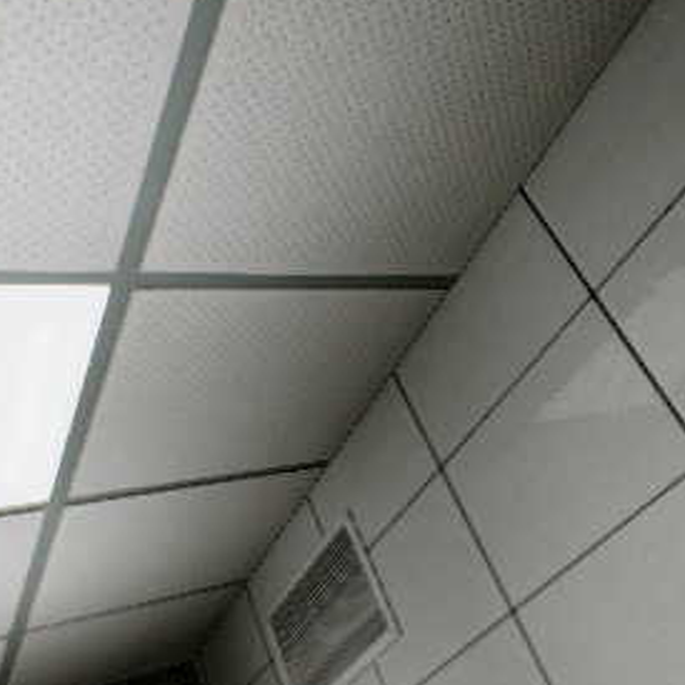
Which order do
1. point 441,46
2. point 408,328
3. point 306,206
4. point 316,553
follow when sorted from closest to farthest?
point 441,46
point 306,206
point 408,328
point 316,553

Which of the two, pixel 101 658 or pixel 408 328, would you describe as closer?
pixel 408 328

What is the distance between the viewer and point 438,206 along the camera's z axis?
81.6 inches

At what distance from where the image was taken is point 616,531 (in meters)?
1.93

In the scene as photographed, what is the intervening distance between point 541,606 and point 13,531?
64.1 inches

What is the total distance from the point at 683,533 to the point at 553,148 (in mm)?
1014

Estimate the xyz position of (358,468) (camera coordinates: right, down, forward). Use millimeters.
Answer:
(68, 462, 2916)

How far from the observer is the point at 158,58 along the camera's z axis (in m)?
1.46

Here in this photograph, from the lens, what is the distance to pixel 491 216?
2.19 metres

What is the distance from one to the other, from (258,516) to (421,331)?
113 cm

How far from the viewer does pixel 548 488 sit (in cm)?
211

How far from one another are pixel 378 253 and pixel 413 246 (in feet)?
0.34

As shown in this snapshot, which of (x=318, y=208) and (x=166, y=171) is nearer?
(x=166, y=171)

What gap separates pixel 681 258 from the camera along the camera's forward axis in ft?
5.73

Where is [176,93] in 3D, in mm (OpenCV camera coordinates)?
(-306, -466, 1547)

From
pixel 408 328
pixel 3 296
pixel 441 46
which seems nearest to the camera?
pixel 441 46

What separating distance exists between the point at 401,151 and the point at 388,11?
14.6 inches

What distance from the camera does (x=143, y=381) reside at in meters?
2.20

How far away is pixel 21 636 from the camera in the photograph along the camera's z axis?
3271 millimetres

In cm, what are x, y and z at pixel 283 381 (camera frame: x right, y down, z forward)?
(-17, 12, 247)

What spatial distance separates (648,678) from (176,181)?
1582 mm

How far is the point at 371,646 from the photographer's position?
9.39 feet

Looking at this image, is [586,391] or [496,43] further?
[586,391]
